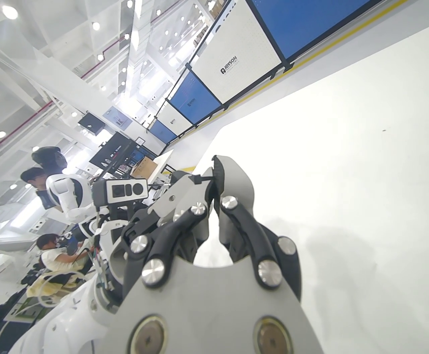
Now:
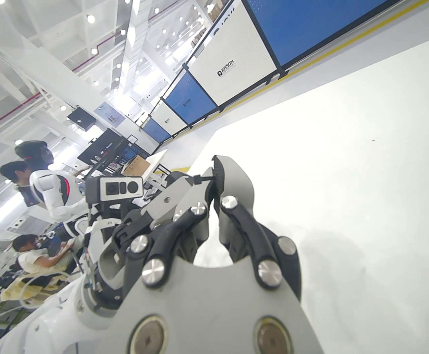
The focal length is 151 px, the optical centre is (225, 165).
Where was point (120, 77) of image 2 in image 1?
[126, 81]
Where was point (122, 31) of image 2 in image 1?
[126, 35]
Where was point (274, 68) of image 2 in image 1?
[279, 61]
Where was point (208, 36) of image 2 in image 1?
[210, 34]
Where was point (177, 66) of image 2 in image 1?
[181, 66]
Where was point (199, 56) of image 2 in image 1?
[202, 54]
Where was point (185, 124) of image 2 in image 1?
[191, 124]
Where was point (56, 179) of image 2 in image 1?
[70, 183]
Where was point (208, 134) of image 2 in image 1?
[213, 133]
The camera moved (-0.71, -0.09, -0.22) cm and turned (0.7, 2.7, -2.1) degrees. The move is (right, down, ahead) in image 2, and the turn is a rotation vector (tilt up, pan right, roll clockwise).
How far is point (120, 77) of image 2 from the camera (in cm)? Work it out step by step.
Match in image 1: (126, 81)
Lens distortion: small
Corrected for the turn = (126, 81) rotated by (-0.7, -2.7, 2.1) degrees = (119, 77)
Shift in x = 119 - 120 = -1 px, too small to triangulate
Depth ~ 458.8 cm
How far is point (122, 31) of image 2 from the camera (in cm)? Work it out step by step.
Match in image 1: (126, 35)
Lens distortion: small
Corrected for the turn = (126, 35) rotated by (-0.7, -2.7, 2.1) degrees = (122, 30)
Shift in y = 30 - 31 = -1 px, too small to triangulate
Depth ~ 387.1 cm
